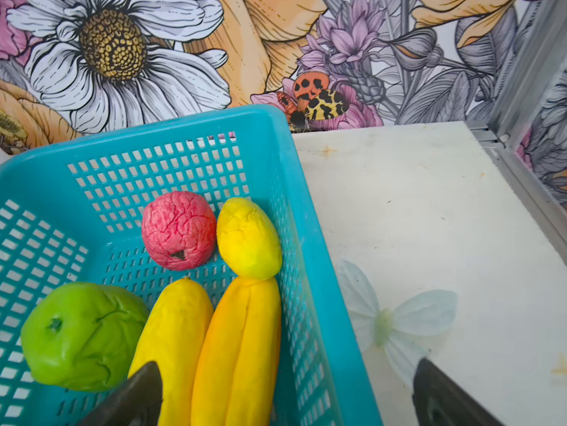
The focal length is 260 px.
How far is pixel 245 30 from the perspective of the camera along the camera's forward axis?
0.357m

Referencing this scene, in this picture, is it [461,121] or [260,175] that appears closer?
[260,175]

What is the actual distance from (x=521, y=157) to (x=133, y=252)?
0.541 metres

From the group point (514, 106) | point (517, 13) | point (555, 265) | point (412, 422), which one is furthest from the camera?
point (514, 106)

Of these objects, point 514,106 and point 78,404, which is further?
point 514,106

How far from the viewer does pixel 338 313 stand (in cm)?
11.1

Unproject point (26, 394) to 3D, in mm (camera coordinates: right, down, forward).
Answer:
(-196, 129, 192)

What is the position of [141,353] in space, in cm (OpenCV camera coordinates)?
(-9.1, 8.5, 16.3)

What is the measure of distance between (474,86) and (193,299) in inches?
18.35

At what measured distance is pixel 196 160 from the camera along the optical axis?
26.9cm

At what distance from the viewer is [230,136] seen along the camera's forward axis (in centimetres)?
26.2

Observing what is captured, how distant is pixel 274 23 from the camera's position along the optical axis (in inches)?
13.75

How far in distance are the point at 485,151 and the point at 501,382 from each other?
11.78 inches

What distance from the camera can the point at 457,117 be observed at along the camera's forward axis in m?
0.417

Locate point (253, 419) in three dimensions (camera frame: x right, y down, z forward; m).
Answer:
(-0.017, 0.109, 0.141)

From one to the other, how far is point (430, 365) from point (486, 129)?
45.0cm

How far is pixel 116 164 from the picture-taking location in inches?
10.23

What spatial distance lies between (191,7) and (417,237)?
1.252ft

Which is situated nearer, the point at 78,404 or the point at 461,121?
the point at 78,404

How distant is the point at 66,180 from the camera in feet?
0.840

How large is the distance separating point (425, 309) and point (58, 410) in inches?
11.77

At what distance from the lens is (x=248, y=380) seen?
0.494ft

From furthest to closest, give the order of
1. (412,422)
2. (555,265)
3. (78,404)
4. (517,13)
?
(517,13), (555,265), (78,404), (412,422)
